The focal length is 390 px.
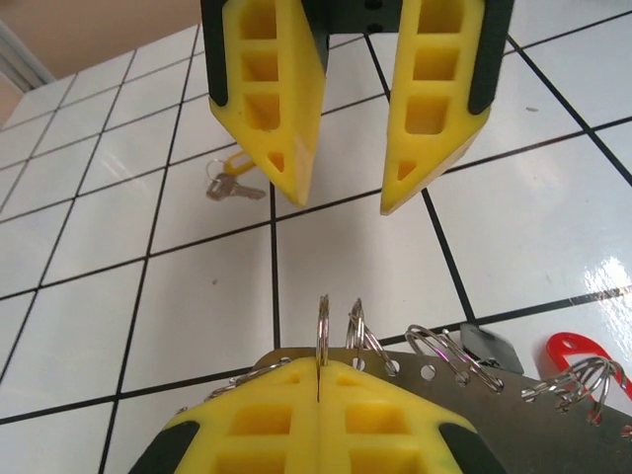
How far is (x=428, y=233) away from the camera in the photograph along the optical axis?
0.727 ft

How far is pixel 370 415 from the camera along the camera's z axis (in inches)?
2.84

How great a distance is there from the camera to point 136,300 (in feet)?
0.865

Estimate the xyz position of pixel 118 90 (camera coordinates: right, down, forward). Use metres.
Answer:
(-0.245, -0.186, 0.483)

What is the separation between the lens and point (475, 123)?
0.101m

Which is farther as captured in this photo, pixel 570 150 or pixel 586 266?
pixel 570 150

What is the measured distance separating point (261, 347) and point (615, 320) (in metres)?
0.168

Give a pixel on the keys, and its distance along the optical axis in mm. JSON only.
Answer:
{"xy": [227, 180], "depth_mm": 307}

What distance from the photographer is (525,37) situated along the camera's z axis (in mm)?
295

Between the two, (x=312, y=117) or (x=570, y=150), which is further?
(x=570, y=150)

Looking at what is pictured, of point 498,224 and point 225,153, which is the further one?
point 225,153

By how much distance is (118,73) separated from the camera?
51.3cm

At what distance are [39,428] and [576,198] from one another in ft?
1.084

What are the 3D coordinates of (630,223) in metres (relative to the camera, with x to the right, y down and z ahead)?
(0.155, -0.008, 0.189)

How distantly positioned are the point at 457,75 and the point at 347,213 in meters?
0.154

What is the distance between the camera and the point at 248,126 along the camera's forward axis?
113 millimetres

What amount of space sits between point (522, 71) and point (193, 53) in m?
0.374

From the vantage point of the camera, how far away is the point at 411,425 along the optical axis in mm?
65
